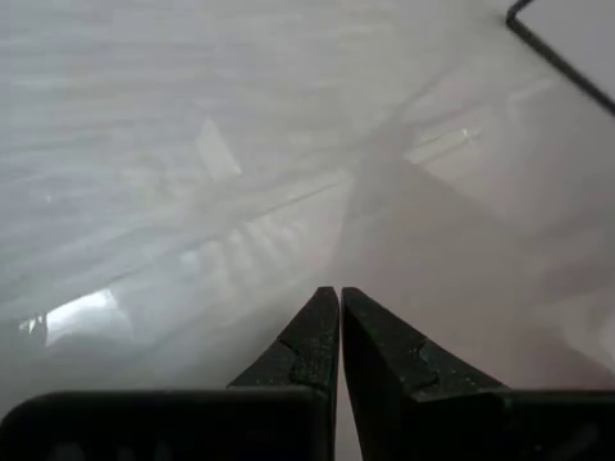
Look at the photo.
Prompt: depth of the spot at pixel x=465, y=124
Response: about 21.2 centimeters

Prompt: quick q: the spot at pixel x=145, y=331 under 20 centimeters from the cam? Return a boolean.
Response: true

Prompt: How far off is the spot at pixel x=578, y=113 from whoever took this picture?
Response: about 28.0 centimeters

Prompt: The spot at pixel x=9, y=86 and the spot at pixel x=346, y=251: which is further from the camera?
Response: the spot at pixel x=346, y=251

